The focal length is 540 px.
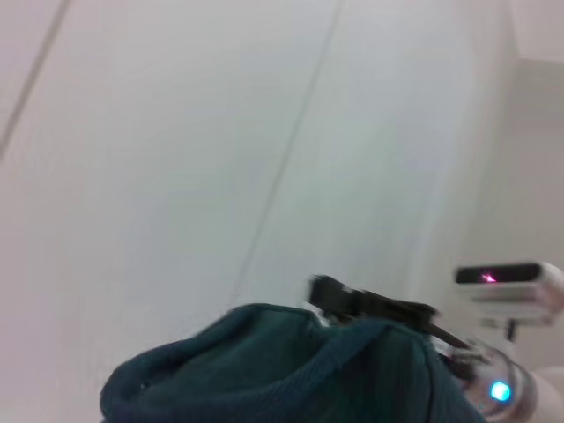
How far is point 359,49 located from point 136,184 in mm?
434

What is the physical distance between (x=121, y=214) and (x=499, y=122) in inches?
48.28

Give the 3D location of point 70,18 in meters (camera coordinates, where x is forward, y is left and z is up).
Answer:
(0.443, 0.168, 0.160)

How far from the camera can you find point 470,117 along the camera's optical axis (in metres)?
1.27

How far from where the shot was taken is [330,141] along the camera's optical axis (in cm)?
80.7

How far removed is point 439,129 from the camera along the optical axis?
113.7 cm

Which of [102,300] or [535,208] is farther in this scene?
[535,208]

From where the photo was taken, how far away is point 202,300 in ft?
2.18

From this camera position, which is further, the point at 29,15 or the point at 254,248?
the point at 254,248

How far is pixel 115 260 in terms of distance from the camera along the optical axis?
1.770 feet

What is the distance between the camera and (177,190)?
1.913 feet

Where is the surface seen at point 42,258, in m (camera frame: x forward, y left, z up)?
(0.477, 0.206, -0.040)

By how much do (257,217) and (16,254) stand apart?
12.60 inches

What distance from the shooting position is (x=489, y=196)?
4.849 ft

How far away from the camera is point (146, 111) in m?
0.52

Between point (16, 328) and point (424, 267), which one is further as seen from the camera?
point (424, 267)

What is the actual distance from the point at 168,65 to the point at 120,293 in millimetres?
237

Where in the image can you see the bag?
[282, 371]
